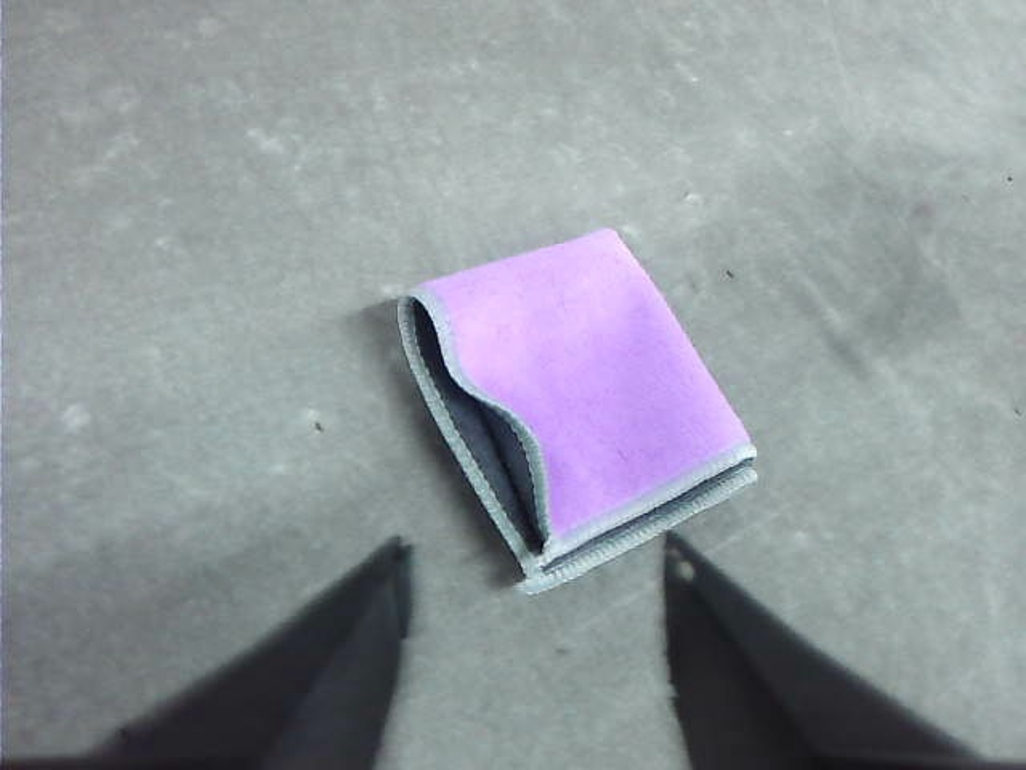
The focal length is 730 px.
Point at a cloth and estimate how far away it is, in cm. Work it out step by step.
Position in the image: (585, 421)
Opposite edges: (503, 260), (649, 536)
Apparent size = sqrt((649 - 503)^2 + (536 - 260)^2) = 312 px
True size ≈ 13.2 cm
Depth = focal length * true size / apparent size = 730 * 13.2 / 312 = 30.9 cm
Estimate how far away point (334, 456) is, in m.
0.276
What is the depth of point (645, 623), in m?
0.281
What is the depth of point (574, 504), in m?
0.283
